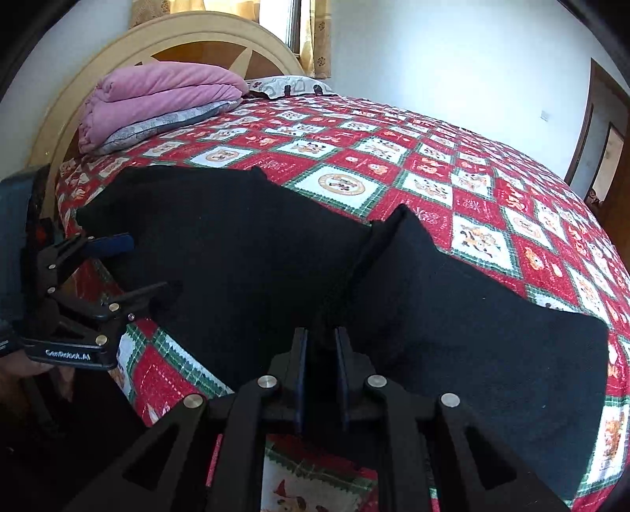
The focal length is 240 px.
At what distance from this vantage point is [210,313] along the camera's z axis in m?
0.150

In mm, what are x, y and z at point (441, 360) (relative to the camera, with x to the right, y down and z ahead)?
(70, 51, 118)

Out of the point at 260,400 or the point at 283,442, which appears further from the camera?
the point at 283,442

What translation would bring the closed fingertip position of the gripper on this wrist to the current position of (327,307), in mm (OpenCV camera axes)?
(5, -16, 12)

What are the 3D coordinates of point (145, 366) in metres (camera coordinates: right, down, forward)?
(-0.126, 0.070, 0.135)

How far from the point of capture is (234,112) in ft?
2.058

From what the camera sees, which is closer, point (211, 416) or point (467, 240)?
point (211, 416)

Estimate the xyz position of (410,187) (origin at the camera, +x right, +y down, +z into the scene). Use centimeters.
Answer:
(12.4, -11.2, 29.2)

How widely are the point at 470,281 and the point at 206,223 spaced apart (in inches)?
8.49

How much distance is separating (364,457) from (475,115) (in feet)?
7.996

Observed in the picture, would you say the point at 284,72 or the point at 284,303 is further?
the point at 284,72

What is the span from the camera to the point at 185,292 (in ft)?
0.520

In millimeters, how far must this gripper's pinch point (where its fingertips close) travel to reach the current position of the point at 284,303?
34

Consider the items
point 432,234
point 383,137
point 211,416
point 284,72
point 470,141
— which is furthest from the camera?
point 284,72

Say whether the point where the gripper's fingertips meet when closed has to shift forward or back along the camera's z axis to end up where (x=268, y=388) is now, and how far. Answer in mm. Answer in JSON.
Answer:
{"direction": "back", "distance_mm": 58}

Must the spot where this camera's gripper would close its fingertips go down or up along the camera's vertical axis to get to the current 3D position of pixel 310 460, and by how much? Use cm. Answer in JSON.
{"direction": "down", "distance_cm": 6.6}

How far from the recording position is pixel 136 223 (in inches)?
7.87

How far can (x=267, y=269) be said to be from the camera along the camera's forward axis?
0.163 metres

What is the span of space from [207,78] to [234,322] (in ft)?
2.657

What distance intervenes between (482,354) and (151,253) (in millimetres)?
266

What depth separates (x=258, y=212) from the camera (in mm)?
190

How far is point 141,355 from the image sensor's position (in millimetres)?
139

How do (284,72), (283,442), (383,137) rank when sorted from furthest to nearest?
(284,72) > (383,137) > (283,442)

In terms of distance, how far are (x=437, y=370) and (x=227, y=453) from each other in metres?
0.114

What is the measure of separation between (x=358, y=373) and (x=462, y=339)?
3.41 inches

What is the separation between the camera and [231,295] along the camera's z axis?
0.154 m

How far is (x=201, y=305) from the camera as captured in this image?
0.502 feet
